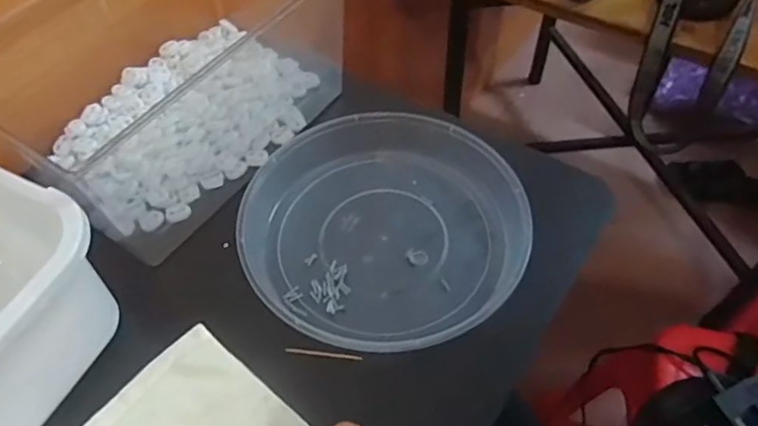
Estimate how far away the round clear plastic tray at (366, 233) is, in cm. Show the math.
Opposite edges: (235, 233), (533, 233)
True size ≈ 25.5 cm
Size in pixels = 533 − 235 = 298 px
Focal length ≈ 560 px
Depth = focal length × true size / size in pixels = 560 × 25.5 / 298 = 47.9 cm
